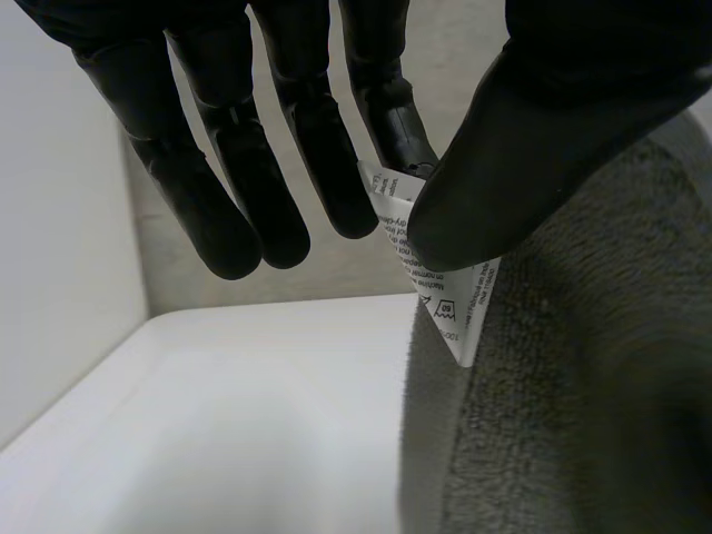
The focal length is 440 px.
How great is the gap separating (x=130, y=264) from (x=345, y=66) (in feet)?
1.281

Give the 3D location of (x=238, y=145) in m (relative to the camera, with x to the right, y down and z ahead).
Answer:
(-0.037, -0.039, 0.135)

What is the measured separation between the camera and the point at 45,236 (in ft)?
1.410

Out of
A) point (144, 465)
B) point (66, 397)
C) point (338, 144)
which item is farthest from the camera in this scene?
point (66, 397)

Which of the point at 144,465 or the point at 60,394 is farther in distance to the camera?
the point at 60,394

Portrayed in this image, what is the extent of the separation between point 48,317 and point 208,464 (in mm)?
244

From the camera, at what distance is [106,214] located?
533 mm

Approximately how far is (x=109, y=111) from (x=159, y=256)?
0.644ft

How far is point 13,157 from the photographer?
0.399 metres

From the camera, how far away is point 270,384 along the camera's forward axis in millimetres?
418

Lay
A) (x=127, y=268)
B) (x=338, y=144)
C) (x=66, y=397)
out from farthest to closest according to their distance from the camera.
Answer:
(x=127, y=268) → (x=66, y=397) → (x=338, y=144)

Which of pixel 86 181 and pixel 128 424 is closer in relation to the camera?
pixel 128 424

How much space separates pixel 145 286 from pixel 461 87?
0.523 meters

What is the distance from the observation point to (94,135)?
51.6cm

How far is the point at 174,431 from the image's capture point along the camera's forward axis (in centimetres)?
35.6

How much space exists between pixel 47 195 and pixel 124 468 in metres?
0.290

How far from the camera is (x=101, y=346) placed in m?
0.501

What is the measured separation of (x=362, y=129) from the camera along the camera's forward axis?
0.603 m

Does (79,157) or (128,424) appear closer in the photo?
(128,424)

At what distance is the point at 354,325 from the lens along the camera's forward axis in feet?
1.794

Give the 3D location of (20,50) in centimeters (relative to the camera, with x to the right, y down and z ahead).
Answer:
(-32.2, -21.1, 41.5)

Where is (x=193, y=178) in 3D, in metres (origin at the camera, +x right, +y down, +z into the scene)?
(-0.046, -0.026, 0.122)

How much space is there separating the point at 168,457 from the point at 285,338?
0.210 metres
